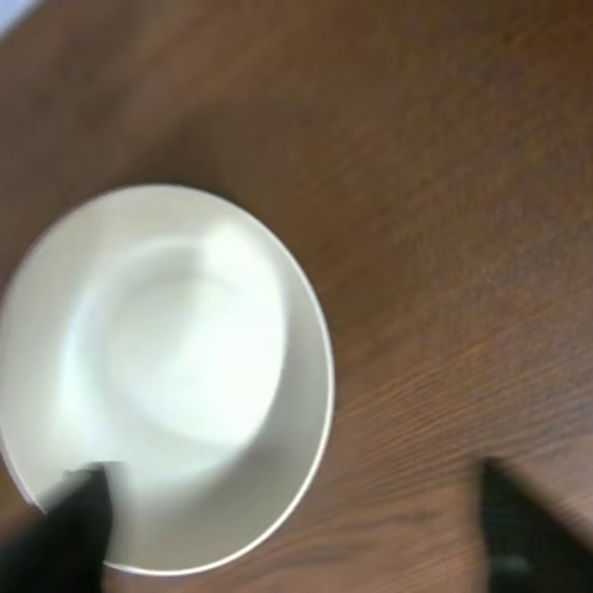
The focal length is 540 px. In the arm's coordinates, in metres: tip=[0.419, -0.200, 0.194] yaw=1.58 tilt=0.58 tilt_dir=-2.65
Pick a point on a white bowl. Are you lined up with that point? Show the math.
White bowl: pixel (163, 364)
Where the gripper would land: (392, 388)
Offset right in the image ≈ -0.138 m
Offset up in the image ≈ 0.009 m
Image right, in the arm's axes = (cos(yaw), sin(yaw)) = (cos(1.58), sin(1.58)) = (-0.009, 1.000)
Image up, in the arm's axes = (-sin(yaw), cos(yaw)) = (-1.000, -0.009)
Move = offset right × image right + offset up × image up = -0.138 × (-0.009, 1.000) + 0.009 × (-1.000, -0.009) = (-0.008, -0.138) m
Target = tip + move = (0.419, -0.200) + (-0.008, -0.138) = (0.411, -0.338) m
Distance to move = √((-0.008)² + (-0.138)²) = 0.138 m
Lined up (within 0.02 m)? 0.138 ≥ 0.02, so no
